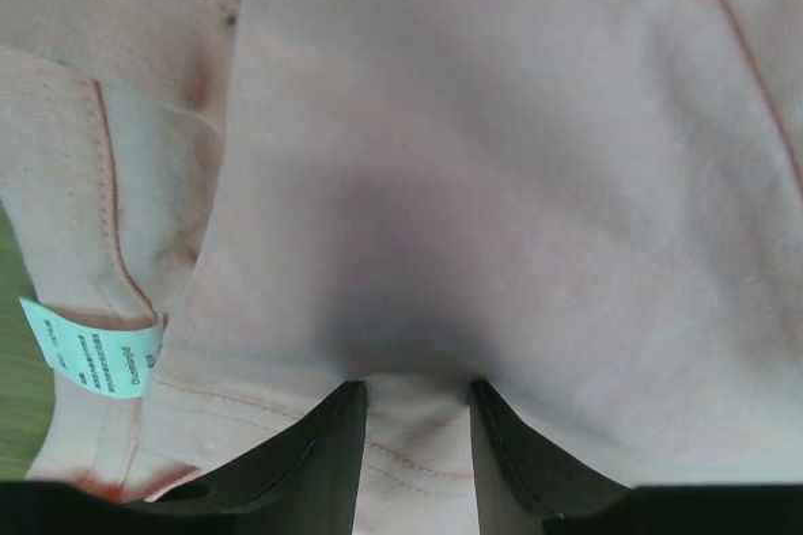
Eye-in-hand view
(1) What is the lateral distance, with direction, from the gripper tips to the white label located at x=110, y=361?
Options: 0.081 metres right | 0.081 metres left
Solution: 0.081 metres left
